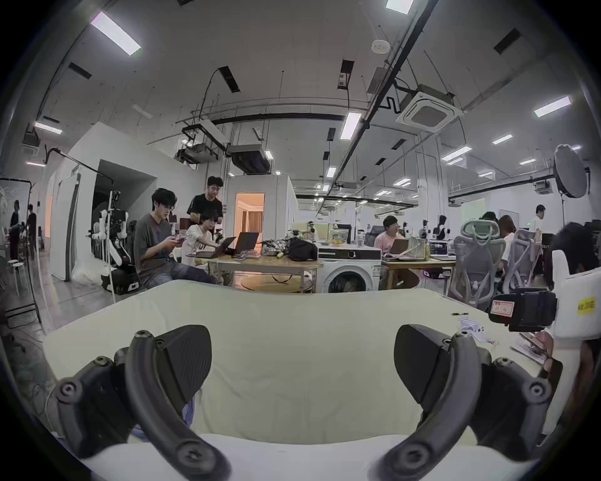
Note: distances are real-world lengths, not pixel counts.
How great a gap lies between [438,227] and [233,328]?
15.327ft

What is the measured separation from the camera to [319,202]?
849.5cm

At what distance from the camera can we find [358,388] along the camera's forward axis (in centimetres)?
33.8

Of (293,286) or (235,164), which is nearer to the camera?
(293,286)

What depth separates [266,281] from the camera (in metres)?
1.824

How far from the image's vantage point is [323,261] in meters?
1.488

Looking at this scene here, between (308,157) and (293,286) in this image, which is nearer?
(293,286)

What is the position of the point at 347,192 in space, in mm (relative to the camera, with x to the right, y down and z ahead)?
(2402, -2479, 8687)

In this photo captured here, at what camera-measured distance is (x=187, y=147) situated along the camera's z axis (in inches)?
169.61

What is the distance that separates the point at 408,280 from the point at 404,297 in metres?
1.294

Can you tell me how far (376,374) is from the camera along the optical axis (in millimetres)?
385

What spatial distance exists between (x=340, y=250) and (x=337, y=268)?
155 millimetres

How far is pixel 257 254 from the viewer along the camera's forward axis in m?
1.516

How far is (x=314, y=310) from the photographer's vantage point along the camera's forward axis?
88.8cm

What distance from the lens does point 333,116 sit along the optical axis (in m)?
3.368

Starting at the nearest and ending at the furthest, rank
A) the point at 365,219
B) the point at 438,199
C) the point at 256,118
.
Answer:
the point at 256,118 < the point at 438,199 < the point at 365,219

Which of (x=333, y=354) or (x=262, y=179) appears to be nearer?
(x=333, y=354)

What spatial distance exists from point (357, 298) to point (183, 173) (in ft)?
19.661

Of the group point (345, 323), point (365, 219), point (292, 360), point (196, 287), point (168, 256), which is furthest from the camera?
point (365, 219)

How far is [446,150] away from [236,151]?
800.0 cm

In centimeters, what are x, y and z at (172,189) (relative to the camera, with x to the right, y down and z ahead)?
(-375.7, -151.5, 421.5)

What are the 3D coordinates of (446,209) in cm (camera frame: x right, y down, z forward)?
(543.4, -115.7, 514.7)

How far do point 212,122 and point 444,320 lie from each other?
528.3 centimetres
